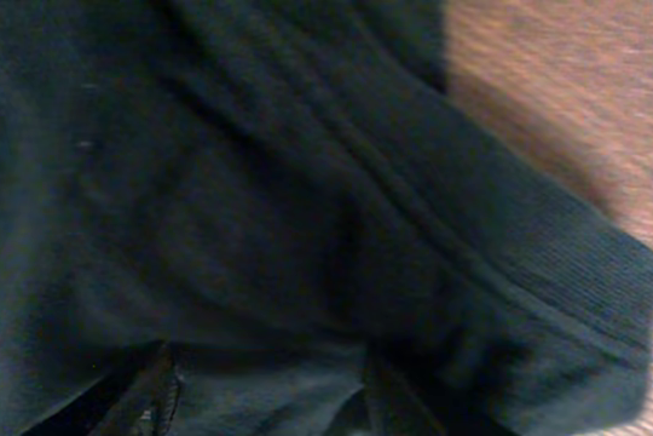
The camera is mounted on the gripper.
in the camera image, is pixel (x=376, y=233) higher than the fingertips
yes
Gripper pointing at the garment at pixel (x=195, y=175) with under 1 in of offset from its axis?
no
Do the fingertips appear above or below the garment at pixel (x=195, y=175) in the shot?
below
